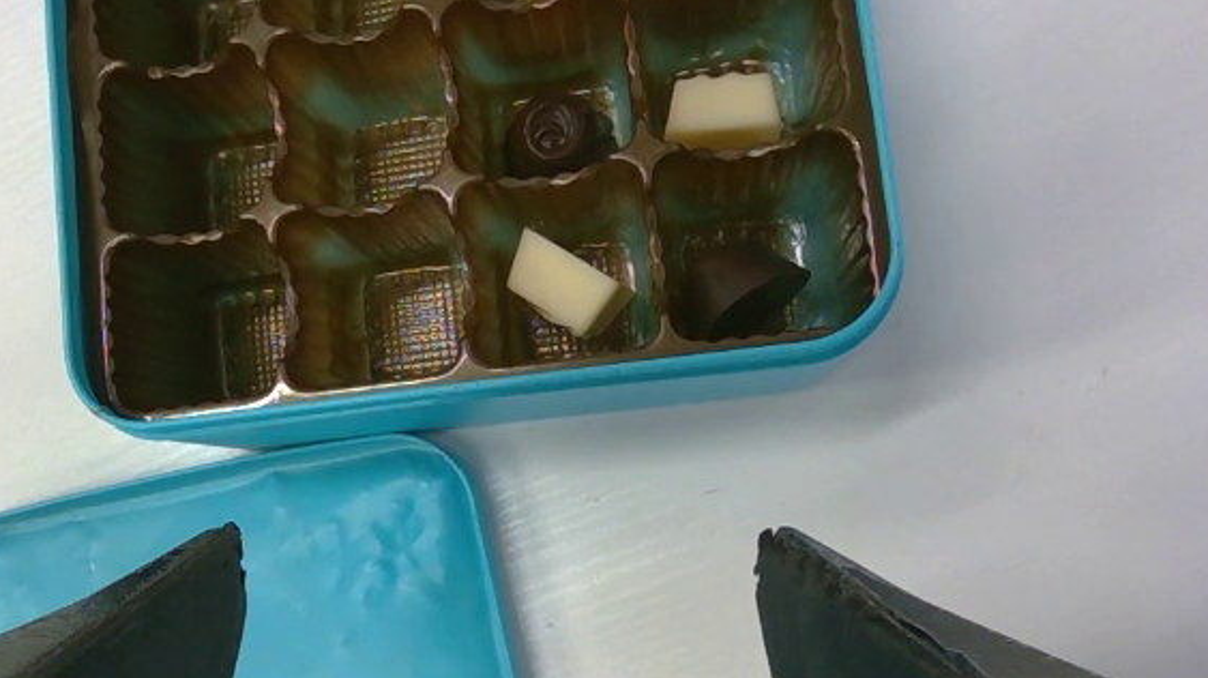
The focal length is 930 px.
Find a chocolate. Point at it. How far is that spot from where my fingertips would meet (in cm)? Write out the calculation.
Where the fingertips would meet: pixel (495, 547), depth ≈ 15.0 cm
Chocolate: pixel (747, 279), depth ≈ 20.6 cm
Ahead = object depth - fingertip depth = 20.6 - 15.0 = 5.6 cm
Right of the fingertips ≈ 5.5 cm
Down from the fingertips ≈ -5.3 cm
Straight-line distance = √(ahead² + right² + down²) = √(5.6² + 5.5² + (-5.3)²) = 9.5 cm
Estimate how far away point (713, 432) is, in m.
0.24
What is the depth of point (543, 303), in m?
0.22
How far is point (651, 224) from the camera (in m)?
0.21
